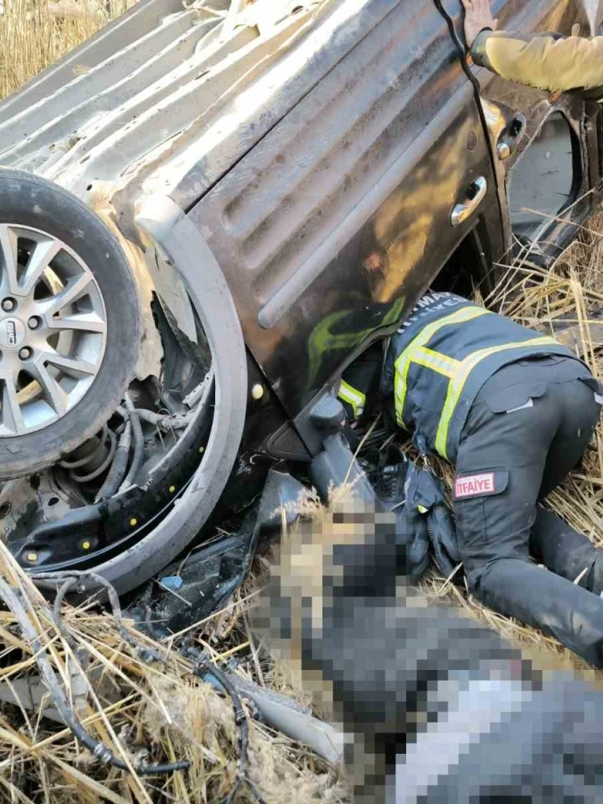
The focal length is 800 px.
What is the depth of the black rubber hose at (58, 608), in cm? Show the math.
Edges: (71, 577), (73, 651)
True size: about 17.4 cm
Size in the image = sqrt((73 - 71)^2 + (651 - 577)^2) = 74 px
Depth = focal length * true size / size in the image = 800 * 17.4 / 74 = 188.1 cm
